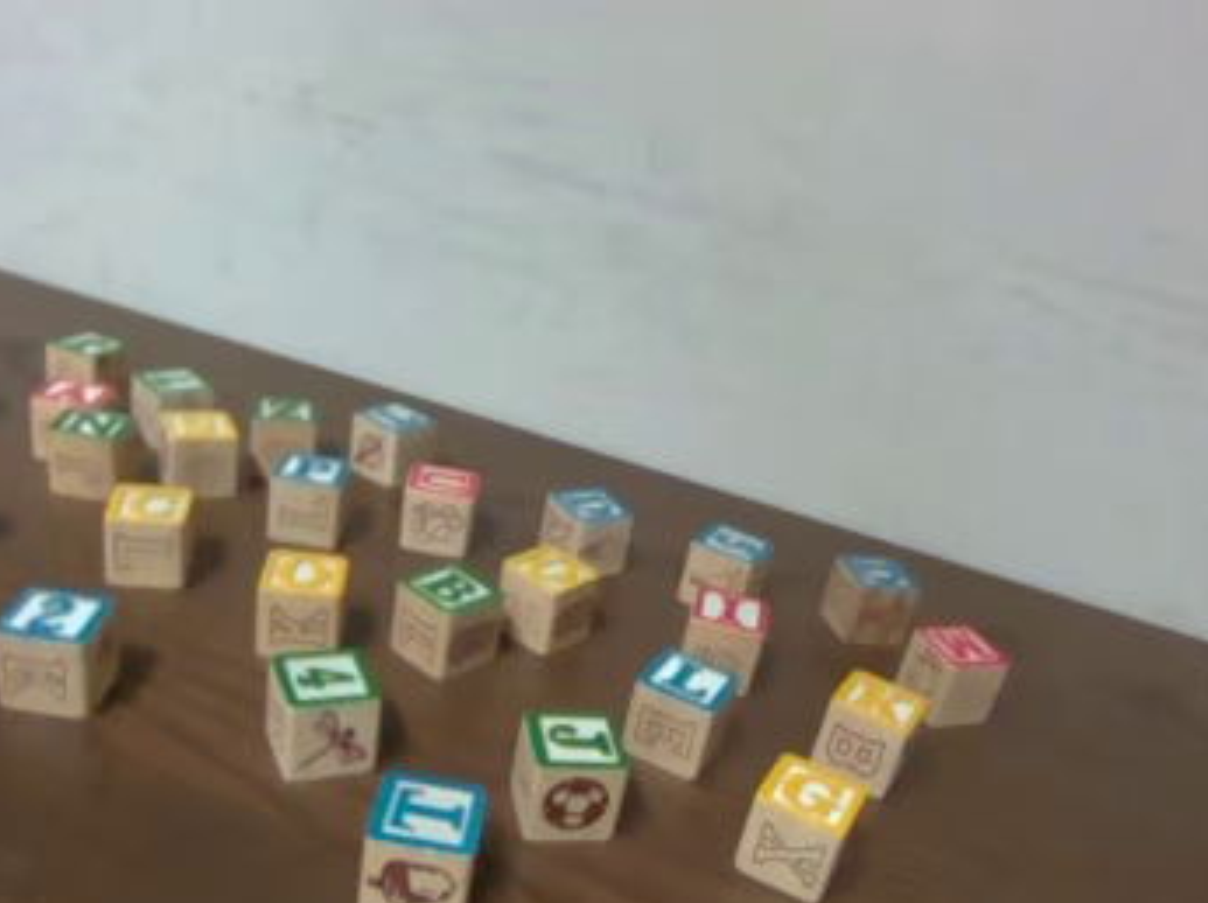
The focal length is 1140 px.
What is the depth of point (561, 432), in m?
0.661
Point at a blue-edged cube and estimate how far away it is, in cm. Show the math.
Location: (421, 852)
Edge pixels: (362, 842), (476, 860)
Size in the image = √((476 - 362)² + (860 - 842)²) = 115 px
Actual size ≈ 3.1 cm
Depth = focal length · actual size / size in the image = 1140 · 3.1 / 115 = 30.7 cm
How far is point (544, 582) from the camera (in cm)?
45.0
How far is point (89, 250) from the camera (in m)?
0.711
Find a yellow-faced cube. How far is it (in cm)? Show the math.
Location: (807, 831)
Edge pixels: (769, 888), (825, 767)
Size in the image = √((825 - 769)² + (888 - 767)²) = 133 px
Actual size ≈ 4.3 cm
Depth = focal length · actual size / size in the image = 1140 · 4.3 / 133 = 36.9 cm
